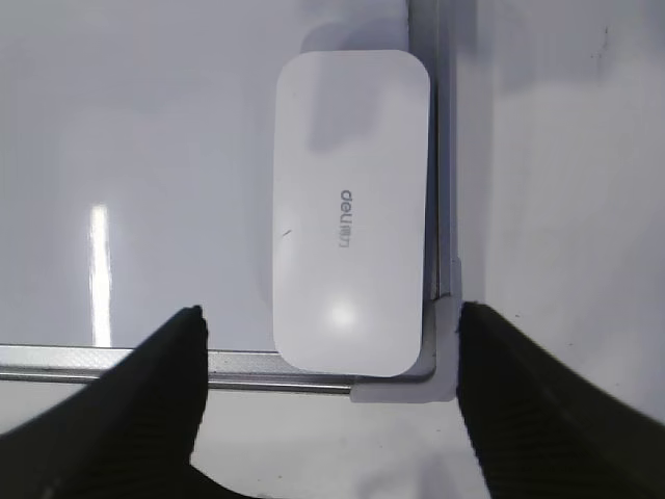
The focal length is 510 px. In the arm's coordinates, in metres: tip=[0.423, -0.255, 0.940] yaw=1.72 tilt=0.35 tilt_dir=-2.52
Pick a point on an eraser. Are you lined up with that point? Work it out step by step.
Eraser: at (350, 214)
Where the gripper would land: (360, 270)
Gap right in the picture ≈ -0.004 m
Gap up in the picture ≈ 0.022 m
Picture right, in the arm's axes = (cos(yaw), sin(yaw)) = (cos(1.72), sin(1.72)) = (-0.149, 0.989)
Picture up, in the arm's axes = (-sin(yaw), cos(yaw)) = (-0.989, -0.149)
Move = gap right × picture right + gap up × picture up = -0.004 × (-0.149, 0.989) + 0.022 × (-0.989, -0.149) = (-0.021, -0.007) m
Target = tip + move = (0.423, -0.255) + (-0.021, -0.007) = (0.402, -0.262) m
Length of the move = √((-0.021)² + (-0.007)²) = 0.022 m
Lined up (within 0.02 m)? 0.022 ≥ 0.02, so no
